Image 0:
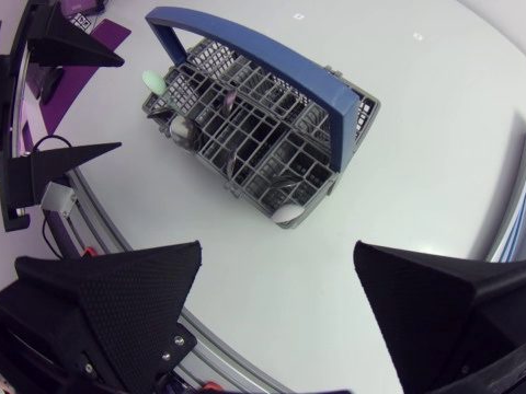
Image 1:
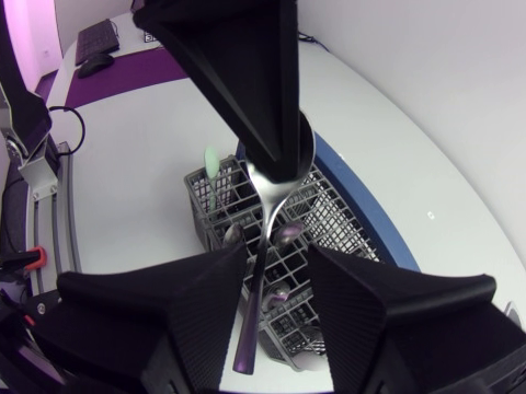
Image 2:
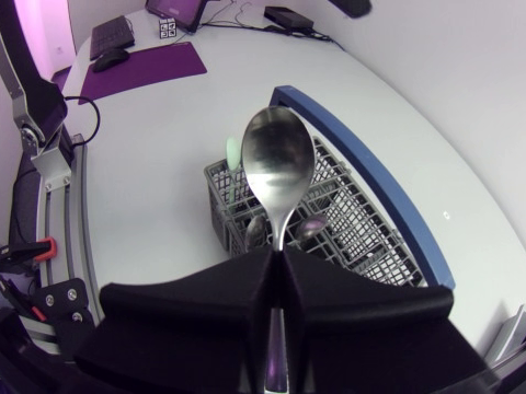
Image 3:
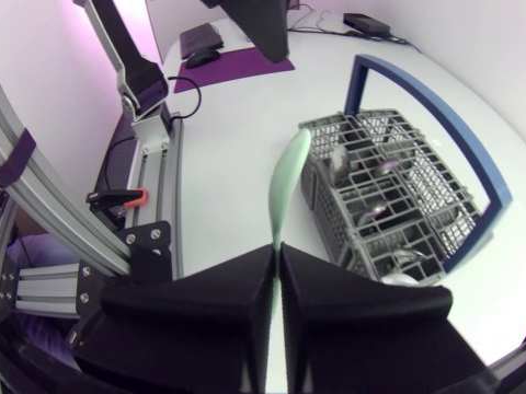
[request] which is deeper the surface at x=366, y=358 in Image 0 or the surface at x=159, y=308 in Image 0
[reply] surface at x=366, y=358 in Image 0
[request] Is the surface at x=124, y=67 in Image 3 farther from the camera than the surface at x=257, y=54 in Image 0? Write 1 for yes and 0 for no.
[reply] 1
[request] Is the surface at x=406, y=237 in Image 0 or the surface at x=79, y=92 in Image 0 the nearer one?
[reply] surface at x=406, y=237 in Image 0
